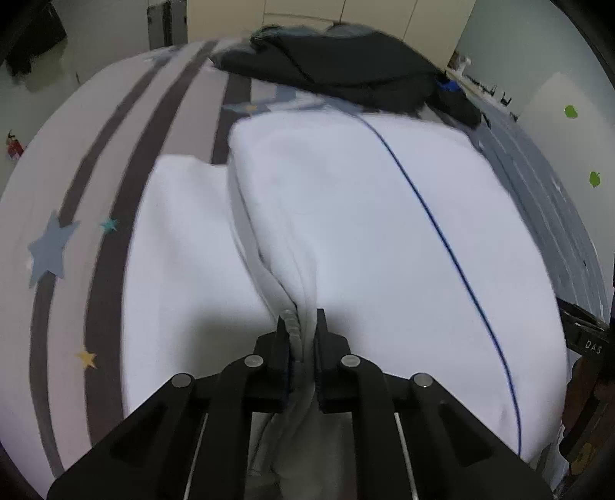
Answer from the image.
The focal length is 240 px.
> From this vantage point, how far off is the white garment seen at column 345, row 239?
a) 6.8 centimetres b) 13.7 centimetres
b
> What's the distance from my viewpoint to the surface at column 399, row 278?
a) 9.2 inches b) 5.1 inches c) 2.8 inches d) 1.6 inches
b
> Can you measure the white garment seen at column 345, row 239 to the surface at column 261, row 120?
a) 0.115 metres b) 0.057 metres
a
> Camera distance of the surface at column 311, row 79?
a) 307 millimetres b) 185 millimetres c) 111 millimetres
a
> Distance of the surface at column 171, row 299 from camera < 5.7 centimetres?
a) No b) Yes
a
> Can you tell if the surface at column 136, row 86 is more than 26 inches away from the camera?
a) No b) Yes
a
